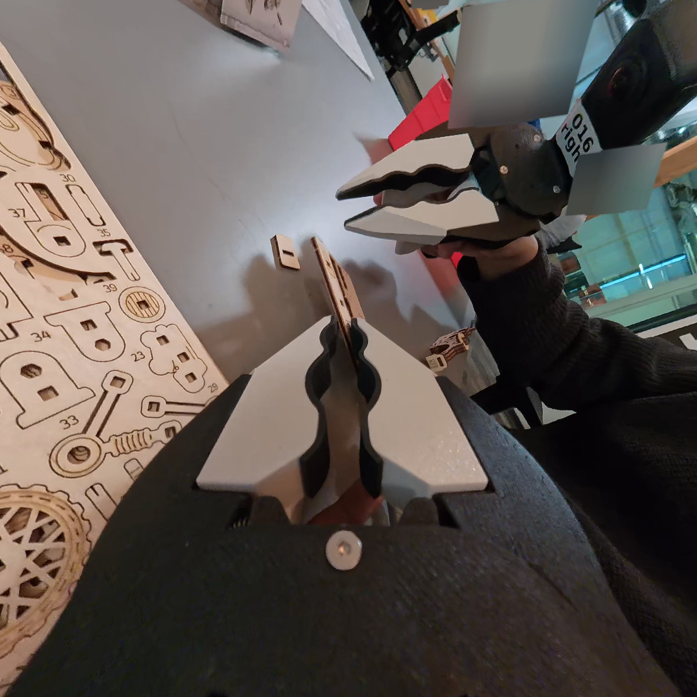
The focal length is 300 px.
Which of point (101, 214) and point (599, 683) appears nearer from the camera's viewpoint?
point (599, 683)

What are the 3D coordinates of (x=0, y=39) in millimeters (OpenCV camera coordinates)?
(-129, -115, 110)

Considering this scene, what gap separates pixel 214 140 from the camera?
0.586ft

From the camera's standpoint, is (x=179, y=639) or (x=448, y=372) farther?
(x=448, y=372)

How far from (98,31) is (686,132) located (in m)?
5.549

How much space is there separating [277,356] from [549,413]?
1.984 ft

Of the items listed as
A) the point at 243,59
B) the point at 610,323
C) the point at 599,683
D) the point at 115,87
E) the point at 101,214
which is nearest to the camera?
the point at 599,683

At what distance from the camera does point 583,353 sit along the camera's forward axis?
0.360 m

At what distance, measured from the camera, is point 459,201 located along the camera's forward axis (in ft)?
0.636

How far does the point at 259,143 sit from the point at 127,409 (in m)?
0.204

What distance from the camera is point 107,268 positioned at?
10.2 centimetres

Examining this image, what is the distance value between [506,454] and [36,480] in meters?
0.114

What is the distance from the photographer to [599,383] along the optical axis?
1.171ft

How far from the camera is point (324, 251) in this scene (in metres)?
0.158

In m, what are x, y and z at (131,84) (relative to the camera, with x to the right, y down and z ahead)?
(-0.107, -0.131, 0.147)

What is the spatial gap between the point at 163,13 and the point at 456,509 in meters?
0.298

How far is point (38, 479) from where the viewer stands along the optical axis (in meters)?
0.075

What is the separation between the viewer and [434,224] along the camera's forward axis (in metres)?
0.188

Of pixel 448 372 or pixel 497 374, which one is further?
pixel 497 374

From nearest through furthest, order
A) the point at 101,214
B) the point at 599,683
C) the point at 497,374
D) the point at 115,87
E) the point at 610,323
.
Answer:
1. the point at 599,683
2. the point at 101,214
3. the point at 115,87
4. the point at 610,323
5. the point at 497,374

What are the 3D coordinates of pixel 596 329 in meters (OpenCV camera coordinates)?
(0.305, -0.025, 0.365)

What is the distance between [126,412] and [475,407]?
10.4 centimetres

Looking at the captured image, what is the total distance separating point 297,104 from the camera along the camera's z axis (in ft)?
0.908
